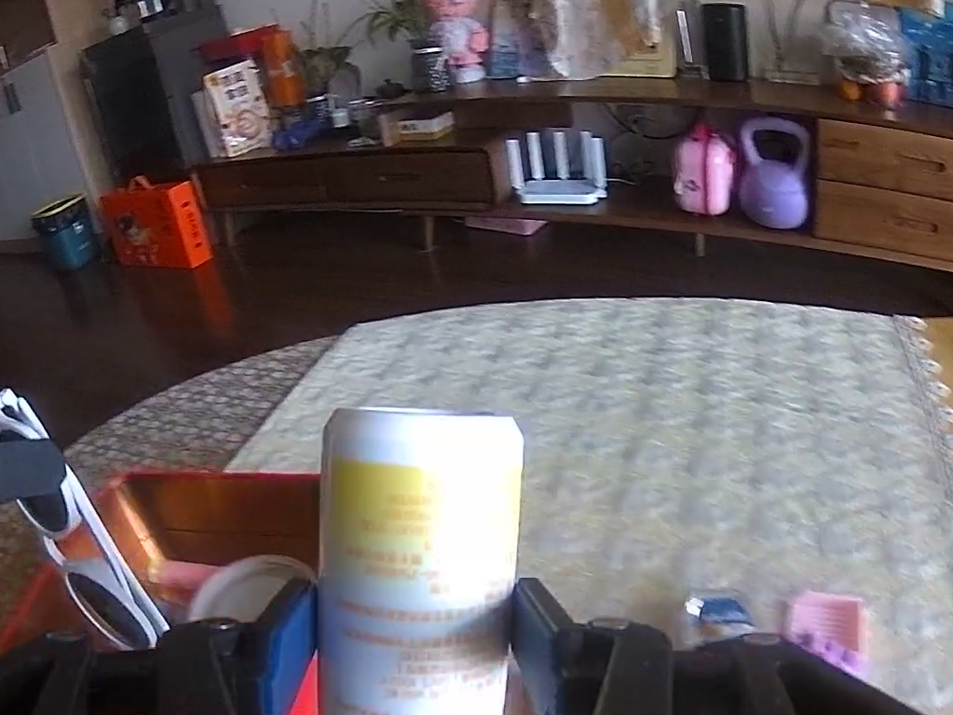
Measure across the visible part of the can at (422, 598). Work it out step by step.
Real span: about 3.5 cm
Edges: (318, 595), (512, 601)
Span in pixels = sqrt((512 - 318)^2 + (601 - 595)^2) = 194 px
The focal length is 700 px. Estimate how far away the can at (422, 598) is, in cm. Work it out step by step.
Depth = focal length * real span / span in pixels = 700 * 3.5 / 194 = 12.6 cm
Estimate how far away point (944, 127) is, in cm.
107.9
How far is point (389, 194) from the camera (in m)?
1.919
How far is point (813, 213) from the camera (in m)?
1.372
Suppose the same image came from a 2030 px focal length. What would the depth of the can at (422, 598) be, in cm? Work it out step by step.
Depth = focal length * real span / span in pixels = 2030 * 3.5 / 194 = 36.6 cm
